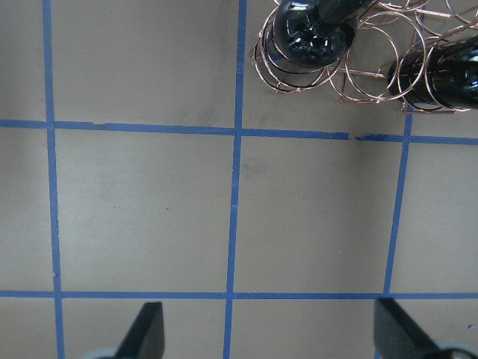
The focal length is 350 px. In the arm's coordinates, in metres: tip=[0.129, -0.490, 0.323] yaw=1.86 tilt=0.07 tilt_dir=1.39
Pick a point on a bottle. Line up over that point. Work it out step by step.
Bottle: at (312, 30)
Spot straight below the gripper: (235, 192)
Error right in the image ≈ 0.055 m
Error up in the image ≈ 0.161 m
Image right, in the arm's axes = (cos(yaw), sin(yaw)) = (cos(1.86), sin(1.86)) = (-0.285, 0.958)
Image up, in the arm's axes = (-sin(yaw), cos(yaw)) = (-0.958, -0.285)
Move = error right × image right + error up × image up = 0.055 × (-0.285, 0.958) + 0.161 × (-0.958, -0.285) = (-0.170, 0.007) m
New position = tip + move = (0.129, -0.490) + (-0.170, 0.007) = (-0.041, -0.483) m
Length of the move = √((-0.170)² + 0.007²) = 0.170 m
Already lined up (within 0.02 m)? 0.170 ≥ 0.02, so no
